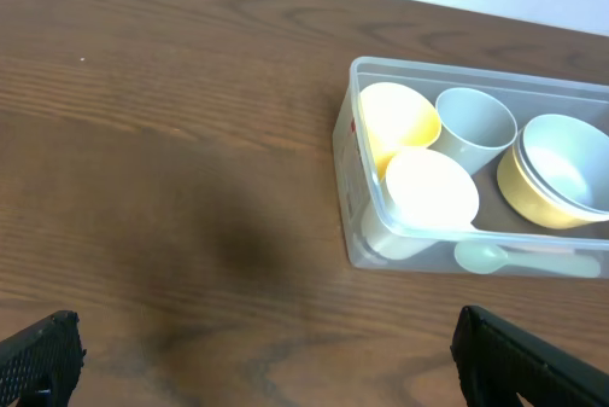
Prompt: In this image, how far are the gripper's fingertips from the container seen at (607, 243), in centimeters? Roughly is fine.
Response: 36cm

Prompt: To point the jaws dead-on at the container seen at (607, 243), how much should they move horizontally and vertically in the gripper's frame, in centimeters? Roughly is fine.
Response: right by 28cm, down by 10cm

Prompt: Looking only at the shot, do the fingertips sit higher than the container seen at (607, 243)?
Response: no

